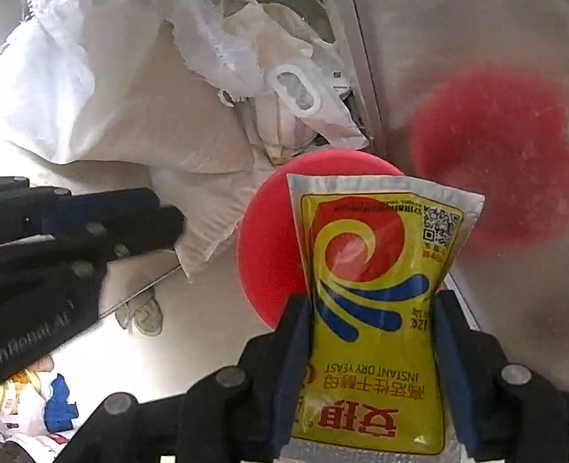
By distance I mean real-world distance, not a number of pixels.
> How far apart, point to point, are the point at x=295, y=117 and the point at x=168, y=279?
Roughly 42.6 cm.
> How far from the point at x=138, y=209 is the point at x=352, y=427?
Roughly 11.3 cm.
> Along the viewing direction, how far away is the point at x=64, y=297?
Roughly 9.1 cm.
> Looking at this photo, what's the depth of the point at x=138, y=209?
Roughly 15.1 cm.
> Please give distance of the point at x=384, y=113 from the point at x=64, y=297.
Roughly 32.2 cm.
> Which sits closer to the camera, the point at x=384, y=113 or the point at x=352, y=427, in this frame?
The point at x=352, y=427.
